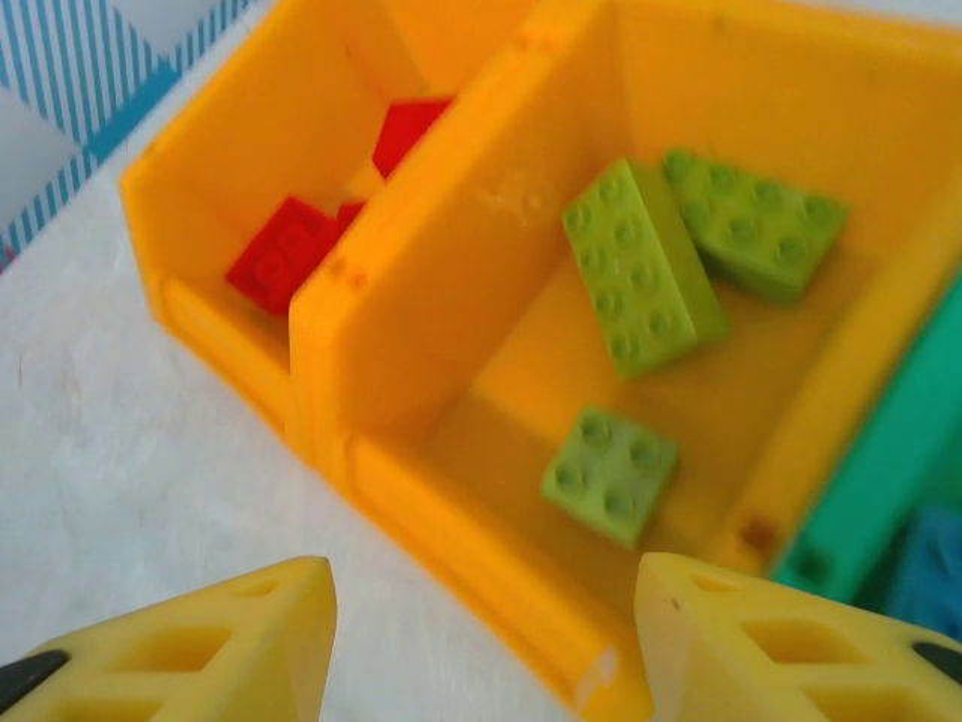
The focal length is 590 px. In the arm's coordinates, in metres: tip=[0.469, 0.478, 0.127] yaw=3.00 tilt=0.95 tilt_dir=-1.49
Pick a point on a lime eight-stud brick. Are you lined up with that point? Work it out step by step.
Lime eight-stud brick: at (639, 263)
Going straight down, the gripper lands at: (554, 610)
Error right in the image ≈ 0.032 m
Error up in the image ≈ 0.101 m
Image right, in the arm's axes = (cos(yaw), sin(yaw)) = (cos(3.00), sin(3.00)) = (-0.990, 0.141)
Image up, in the arm's axes = (-sin(yaw), cos(yaw)) = (-0.141, -0.990)
Move = error right × image right + error up × image up = 0.032 × (-0.990, 0.141) + 0.101 × (-0.141, -0.990) = (-0.046, -0.095) m
New position = tip + move = (0.469, 0.478) + (-0.046, -0.095) = (0.423, 0.383) m
Length of the move = √((-0.046)² + (-0.095)²) = 0.106 m
Lined up (within 0.02 m)? 0.106 ≥ 0.02, so no
